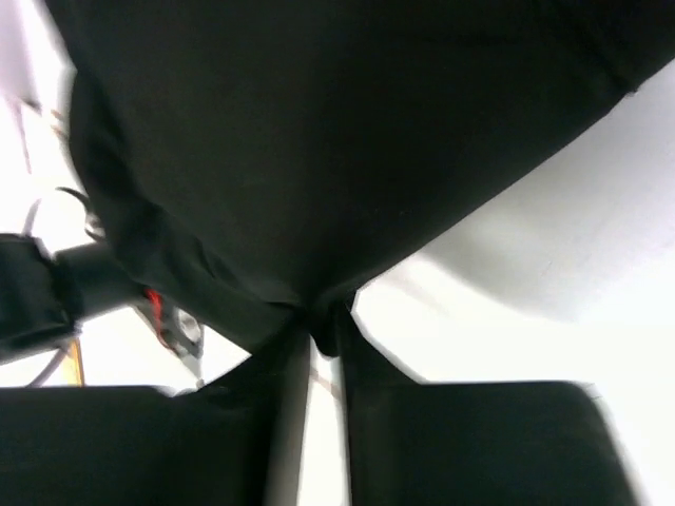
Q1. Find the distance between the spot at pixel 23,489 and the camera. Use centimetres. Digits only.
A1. 2.9

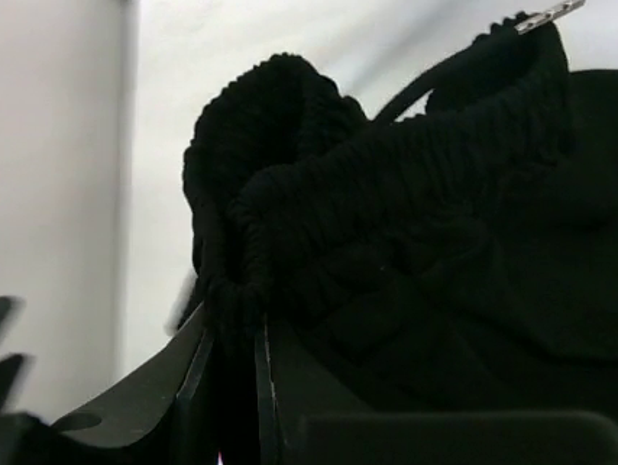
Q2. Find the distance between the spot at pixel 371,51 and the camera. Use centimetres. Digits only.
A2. 50.3

